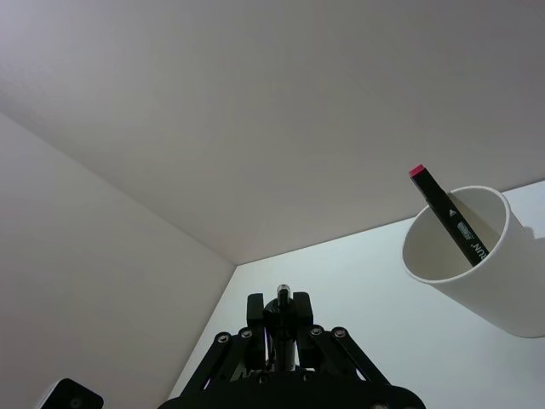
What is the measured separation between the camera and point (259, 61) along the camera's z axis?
14.72 inches

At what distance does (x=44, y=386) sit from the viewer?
0.661 m

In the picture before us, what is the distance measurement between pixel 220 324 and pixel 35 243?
44.4 cm

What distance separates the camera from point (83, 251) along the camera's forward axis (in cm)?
74.7

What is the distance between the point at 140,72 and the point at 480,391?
1.751 ft

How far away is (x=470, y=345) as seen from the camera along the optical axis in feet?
1.077

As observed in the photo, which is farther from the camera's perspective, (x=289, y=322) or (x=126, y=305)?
(x=126, y=305)

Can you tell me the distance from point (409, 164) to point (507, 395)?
0.842ft

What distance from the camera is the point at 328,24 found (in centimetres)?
30.9

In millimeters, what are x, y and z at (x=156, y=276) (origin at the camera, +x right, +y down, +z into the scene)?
(-277, 175, 815)

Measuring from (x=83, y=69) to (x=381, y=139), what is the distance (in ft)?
1.466

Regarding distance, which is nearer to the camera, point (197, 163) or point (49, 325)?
point (197, 163)

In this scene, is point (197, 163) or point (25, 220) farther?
point (25, 220)

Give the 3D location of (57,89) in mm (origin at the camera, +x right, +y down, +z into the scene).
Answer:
(-367, -198, 573)

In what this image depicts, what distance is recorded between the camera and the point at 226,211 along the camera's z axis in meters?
0.735

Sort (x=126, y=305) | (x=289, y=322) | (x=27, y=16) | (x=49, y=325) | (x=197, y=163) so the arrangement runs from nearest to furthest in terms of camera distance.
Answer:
(x=289, y=322)
(x=27, y=16)
(x=197, y=163)
(x=49, y=325)
(x=126, y=305)

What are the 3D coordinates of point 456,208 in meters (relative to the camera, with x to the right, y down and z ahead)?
(0.159, 0.003, 0.285)

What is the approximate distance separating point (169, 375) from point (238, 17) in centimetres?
76.9

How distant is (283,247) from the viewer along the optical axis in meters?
0.777

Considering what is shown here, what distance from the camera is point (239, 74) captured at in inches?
15.75

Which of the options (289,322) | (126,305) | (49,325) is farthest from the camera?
(126,305)

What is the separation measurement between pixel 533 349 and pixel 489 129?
0.209m

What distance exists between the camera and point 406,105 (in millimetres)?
351
